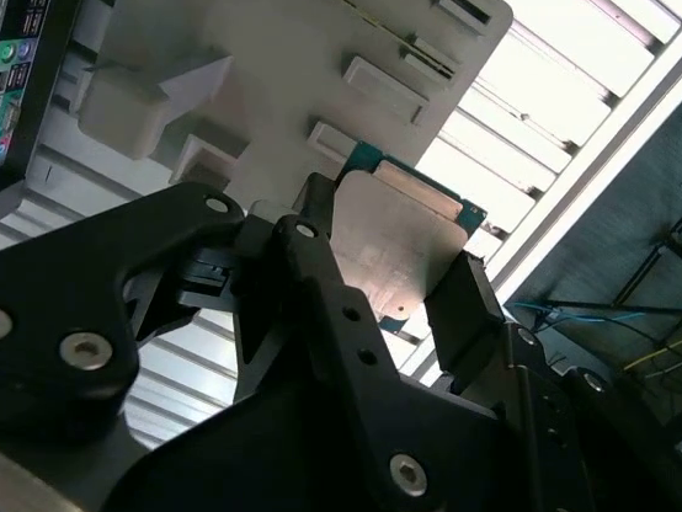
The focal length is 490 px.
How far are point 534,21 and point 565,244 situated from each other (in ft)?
3.456

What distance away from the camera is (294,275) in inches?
3.68

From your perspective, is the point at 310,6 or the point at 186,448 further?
the point at 310,6

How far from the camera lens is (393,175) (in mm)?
138

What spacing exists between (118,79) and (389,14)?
0.178 metres

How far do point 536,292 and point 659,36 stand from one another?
1.083 metres

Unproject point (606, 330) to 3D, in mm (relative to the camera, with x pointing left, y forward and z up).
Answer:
(-747, 1336, -210)

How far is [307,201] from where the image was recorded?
13.3 cm

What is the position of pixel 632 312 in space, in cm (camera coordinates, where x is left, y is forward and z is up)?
(-76.4, 124.0, -14.7)

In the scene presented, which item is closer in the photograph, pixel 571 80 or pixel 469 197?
pixel 571 80

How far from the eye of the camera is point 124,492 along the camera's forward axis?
0.178ft

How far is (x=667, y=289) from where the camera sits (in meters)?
1.267

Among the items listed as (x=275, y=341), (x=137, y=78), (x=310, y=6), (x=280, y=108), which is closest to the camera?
(x=275, y=341)

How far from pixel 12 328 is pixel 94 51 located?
12.71 inches

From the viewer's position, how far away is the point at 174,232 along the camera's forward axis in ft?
0.299

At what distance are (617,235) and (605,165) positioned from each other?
103.0 centimetres

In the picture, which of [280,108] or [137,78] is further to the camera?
[280,108]

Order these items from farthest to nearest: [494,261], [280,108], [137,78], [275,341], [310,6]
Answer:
[494,261], [280,108], [310,6], [137,78], [275,341]

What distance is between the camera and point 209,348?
0.432m

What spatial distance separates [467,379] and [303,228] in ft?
0.181

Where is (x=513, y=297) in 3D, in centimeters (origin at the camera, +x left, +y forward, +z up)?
(-47.6, 132.1, -11.4)

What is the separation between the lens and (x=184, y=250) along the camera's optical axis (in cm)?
9.3

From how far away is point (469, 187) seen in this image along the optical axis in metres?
0.356
